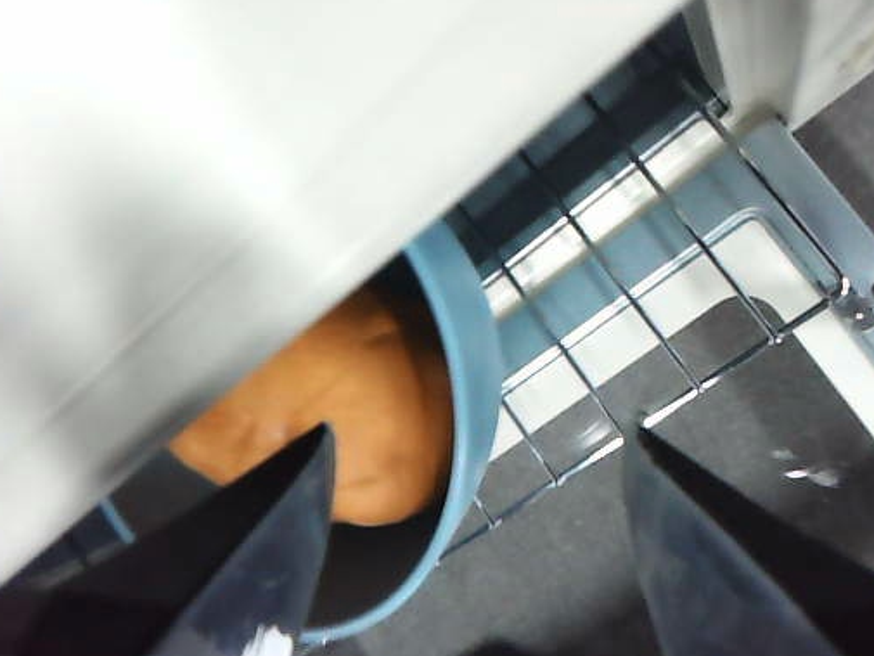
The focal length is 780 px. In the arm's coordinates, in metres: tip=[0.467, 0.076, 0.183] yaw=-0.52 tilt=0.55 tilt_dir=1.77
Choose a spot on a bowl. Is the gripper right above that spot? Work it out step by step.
Bowl: at (469, 383)
Spot straight below the gripper: (643, 383)
Gap right in the image ~ -0.011 m
Gap up in the image ~ 0.009 m
Image right, in the arm's axes = (cos(yaw), sin(yaw)) = (cos(-0.52), sin(-0.52)) = (0.868, -0.497)
Image up, in the arm's axes = (-sin(yaw), cos(yaw)) = (0.497, 0.868)
Move = gap right * image right + gap up * image up = -0.011 * (0.868, -0.497) + 0.009 * (0.497, 0.868) = (-0.005, 0.013) m
New position = tip + move = (0.467, 0.076) + (-0.005, 0.013) = (0.462, 0.089) m
Distance to move = sqrt((-0.005)**2 + 0.013**2) = 0.014 m
Lined up (within 0.02 m)? 0.014 < 0.02, so yes
